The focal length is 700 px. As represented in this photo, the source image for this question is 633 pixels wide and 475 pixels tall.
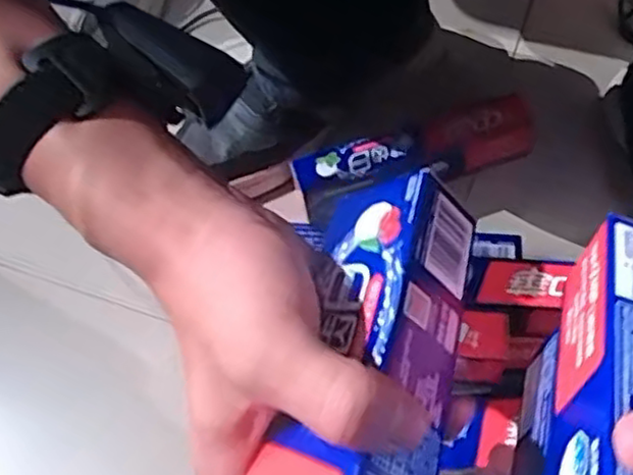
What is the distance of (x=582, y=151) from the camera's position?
23.72 inches

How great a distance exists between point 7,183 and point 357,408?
0.571ft

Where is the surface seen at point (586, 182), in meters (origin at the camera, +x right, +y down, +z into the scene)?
(0.240, -0.048, 0.594)

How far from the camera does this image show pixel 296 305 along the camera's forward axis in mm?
239

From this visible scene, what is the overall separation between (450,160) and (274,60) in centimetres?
17.2

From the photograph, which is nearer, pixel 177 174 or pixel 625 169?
pixel 177 174

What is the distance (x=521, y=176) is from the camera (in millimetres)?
604

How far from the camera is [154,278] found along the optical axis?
10.63 inches

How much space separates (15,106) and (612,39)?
579 millimetres

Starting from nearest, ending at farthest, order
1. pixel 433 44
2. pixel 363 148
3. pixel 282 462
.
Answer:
pixel 282 462, pixel 363 148, pixel 433 44

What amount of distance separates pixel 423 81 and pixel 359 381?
1.629 ft

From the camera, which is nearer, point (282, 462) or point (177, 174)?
point (282, 462)

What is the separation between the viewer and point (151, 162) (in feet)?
0.919

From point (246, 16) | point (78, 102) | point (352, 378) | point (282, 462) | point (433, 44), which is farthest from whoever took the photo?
point (433, 44)

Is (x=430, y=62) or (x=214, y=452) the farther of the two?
(x=430, y=62)

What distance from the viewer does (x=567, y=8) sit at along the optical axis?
26.88 inches

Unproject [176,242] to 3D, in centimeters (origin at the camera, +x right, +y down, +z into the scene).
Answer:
(-5.0, 0.1, 26.8)

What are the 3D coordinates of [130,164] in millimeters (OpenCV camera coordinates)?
(-69, -29, 277)

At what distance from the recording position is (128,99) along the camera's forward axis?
29.5cm

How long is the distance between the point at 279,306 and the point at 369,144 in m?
0.358

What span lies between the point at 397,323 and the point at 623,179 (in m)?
0.416

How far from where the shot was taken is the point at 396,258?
0.890 ft

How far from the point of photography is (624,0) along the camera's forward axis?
0.666 m
